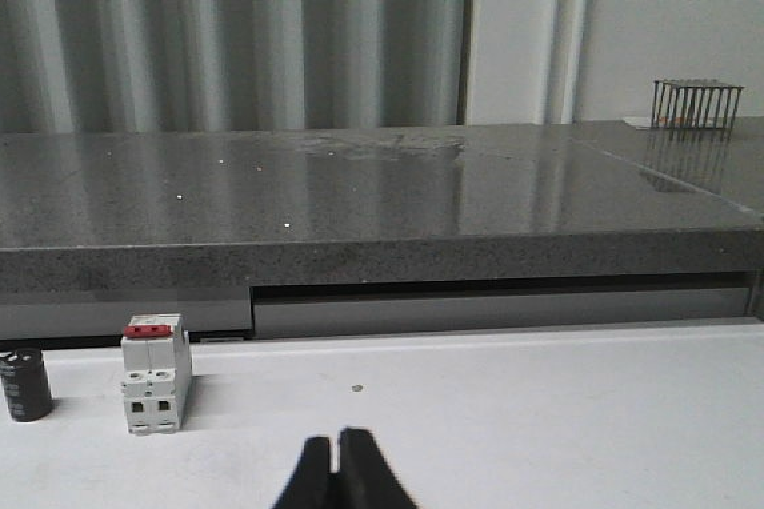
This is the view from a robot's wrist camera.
End to end, the black cylinder spans about 0.05 metres.
The camera depth at the black cylinder is 0.47 metres.
